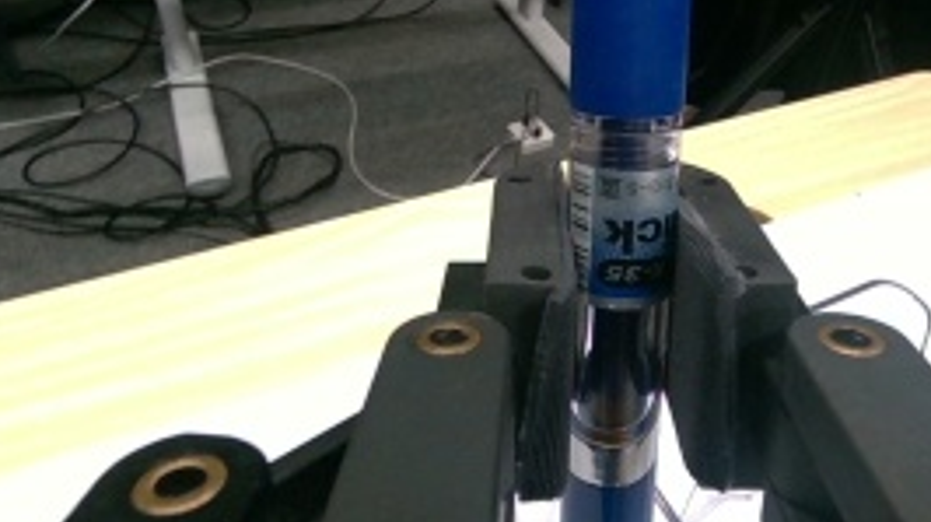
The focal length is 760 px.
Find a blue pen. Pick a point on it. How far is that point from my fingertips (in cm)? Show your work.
Where the fingertips would meet: at (621, 234), depth ~ 11.2 cm
Blue pen: at (610, 513), depth ~ 11.5 cm
Ahead = object depth - fingertip depth = 11.5 - 11.2 = 0.3 cm
Right of the fingertips ~ -0.1 cm
Down from the fingertips ~ 4.2 cm
Distance = sqrt(ahead**2 + right**2 + down**2) = sqrt(0.3**2 + (-0.1)**2 + 4.2**2) = 4.2 cm
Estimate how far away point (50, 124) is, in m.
1.367
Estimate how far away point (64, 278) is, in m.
1.124
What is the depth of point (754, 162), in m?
0.421
